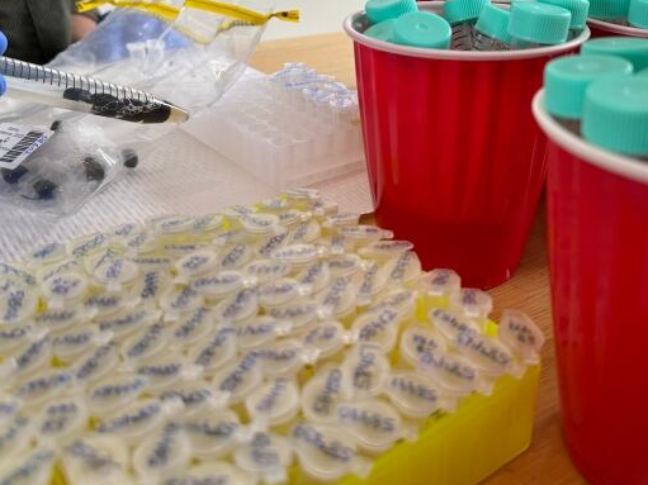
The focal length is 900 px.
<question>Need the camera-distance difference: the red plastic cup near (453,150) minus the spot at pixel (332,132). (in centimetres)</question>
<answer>Just about -9.8cm.</answer>
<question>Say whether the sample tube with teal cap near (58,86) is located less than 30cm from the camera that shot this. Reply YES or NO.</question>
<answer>NO.</answer>
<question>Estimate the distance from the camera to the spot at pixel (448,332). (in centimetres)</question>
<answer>Estimated at 26.7cm.</answer>
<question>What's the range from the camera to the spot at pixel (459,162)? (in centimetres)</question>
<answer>Close to 31.2cm.</answer>
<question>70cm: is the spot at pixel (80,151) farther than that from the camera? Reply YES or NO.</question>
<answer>NO.</answer>
